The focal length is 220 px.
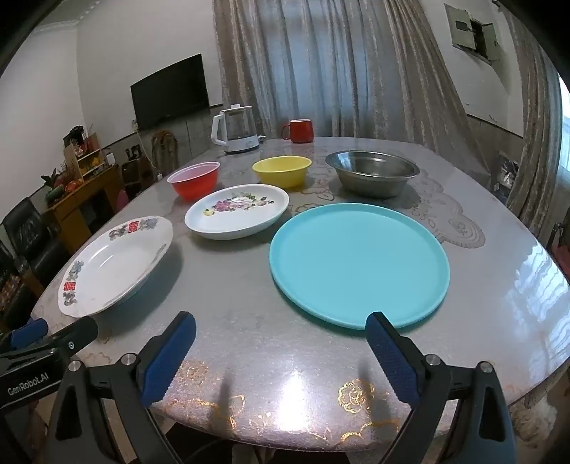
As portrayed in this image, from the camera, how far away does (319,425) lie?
0.106m

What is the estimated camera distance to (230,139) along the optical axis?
690mm

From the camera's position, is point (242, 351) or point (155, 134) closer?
point (242, 351)

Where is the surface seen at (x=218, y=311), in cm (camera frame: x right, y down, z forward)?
(-5.7, 5.8, 19.2)

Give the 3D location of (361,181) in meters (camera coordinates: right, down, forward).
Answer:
(0.126, -0.105, 0.314)

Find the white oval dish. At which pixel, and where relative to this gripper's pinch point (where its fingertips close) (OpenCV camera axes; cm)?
[237, 211], offset (-6.9, -9.5, 20.7)

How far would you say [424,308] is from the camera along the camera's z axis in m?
0.160

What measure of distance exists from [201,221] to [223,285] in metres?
0.139

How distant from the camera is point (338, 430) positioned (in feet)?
0.333

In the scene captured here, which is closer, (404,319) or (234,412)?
(234,412)

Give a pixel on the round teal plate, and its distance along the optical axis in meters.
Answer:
[358,264], 0.221 meters

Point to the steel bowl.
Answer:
[372,173]

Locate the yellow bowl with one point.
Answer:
[282, 170]

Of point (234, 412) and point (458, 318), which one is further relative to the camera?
point (458, 318)

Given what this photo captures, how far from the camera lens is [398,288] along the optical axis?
18.8cm

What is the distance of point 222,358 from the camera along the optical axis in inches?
6.06

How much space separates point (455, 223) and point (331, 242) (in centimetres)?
22.0

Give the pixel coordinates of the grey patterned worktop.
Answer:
[249, 343]

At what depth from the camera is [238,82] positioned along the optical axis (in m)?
1.521

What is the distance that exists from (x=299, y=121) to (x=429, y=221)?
0.614 meters

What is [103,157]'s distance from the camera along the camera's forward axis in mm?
2083

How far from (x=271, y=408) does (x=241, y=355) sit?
0.163ft

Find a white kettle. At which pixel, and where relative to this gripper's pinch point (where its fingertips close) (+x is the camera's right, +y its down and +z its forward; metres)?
(235, 130), offset (-0.159, -0.451, 0.552)
